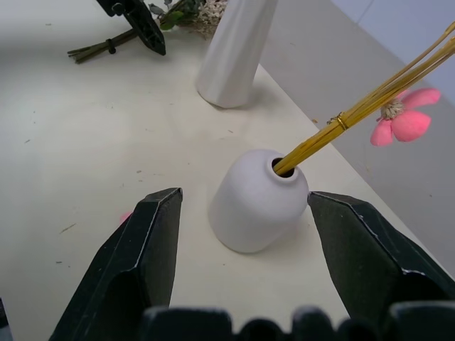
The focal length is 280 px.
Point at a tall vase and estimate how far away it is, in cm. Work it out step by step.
Pixel: (231, 62)
Edge pixels: (211, 42), (259, 56)
Apparent span = sqrt((259 - 211)^2 + (56 - 42)^2) = 50 px
Real span ≈ 5.9 cm
Depth = focal length * real span / apparent span = 280 * 5.9 / 50 = 33.0 cm
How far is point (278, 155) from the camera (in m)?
0.23
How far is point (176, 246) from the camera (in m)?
0.10
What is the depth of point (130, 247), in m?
0.06
